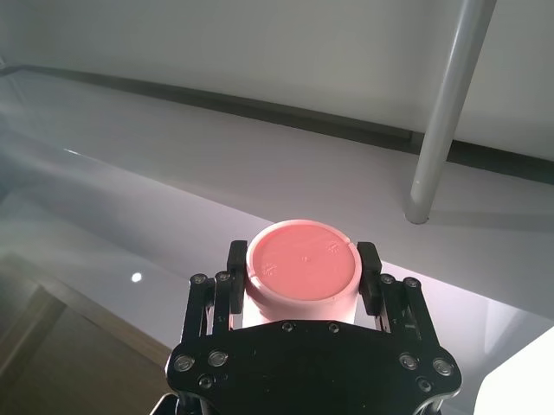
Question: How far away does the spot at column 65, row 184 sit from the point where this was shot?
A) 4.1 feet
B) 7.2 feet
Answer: A

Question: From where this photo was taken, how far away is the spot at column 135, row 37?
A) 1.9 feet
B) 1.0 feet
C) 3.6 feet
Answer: C

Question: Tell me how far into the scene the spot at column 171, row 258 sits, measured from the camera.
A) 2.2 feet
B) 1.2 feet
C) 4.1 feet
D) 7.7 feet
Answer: C

